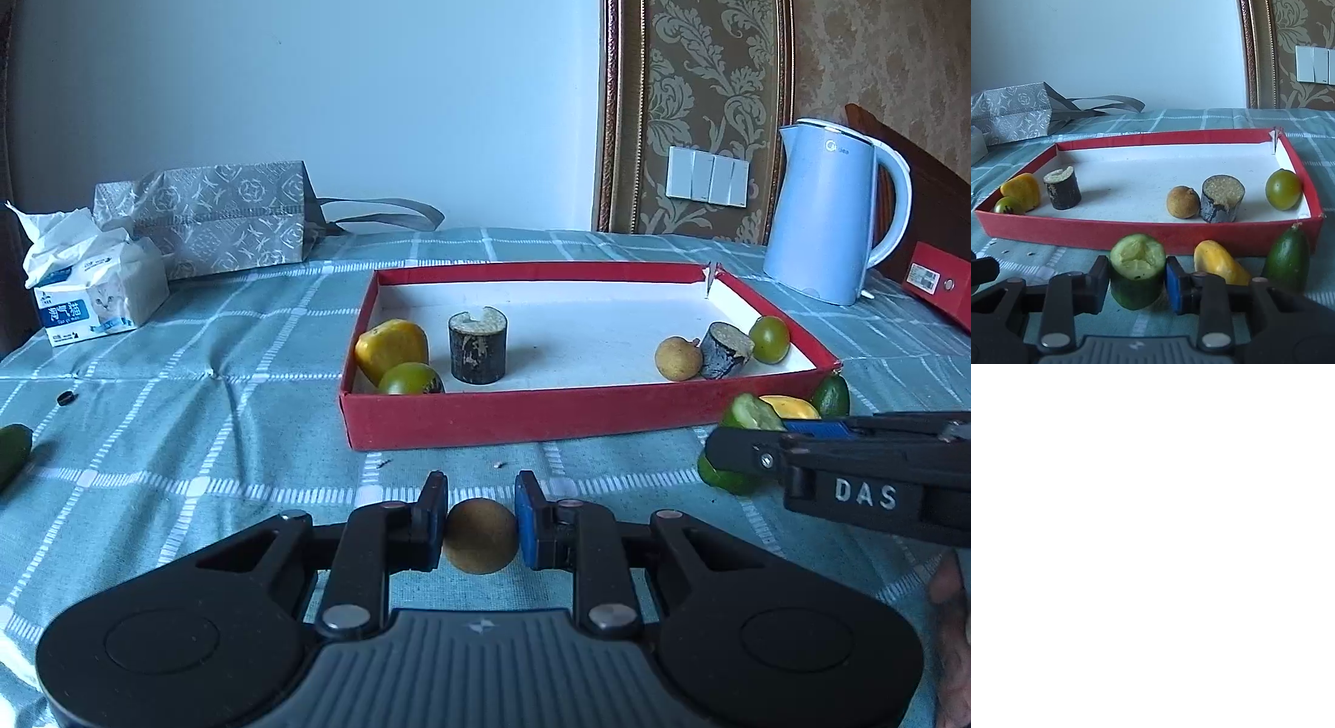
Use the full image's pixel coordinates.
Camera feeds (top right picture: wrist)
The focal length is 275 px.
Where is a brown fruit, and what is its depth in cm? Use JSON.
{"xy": [1183, 202], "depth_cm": 22.9}
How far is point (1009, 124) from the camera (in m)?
0.552
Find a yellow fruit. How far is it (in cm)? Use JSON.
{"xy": [1022, 191], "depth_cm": 28.5}
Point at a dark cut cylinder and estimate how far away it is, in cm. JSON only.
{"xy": [1062, 188], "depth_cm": 27.5}
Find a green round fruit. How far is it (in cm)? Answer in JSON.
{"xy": [1283, 189], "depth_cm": 21.0}
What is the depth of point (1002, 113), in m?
0.551
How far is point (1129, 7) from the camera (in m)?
0.627
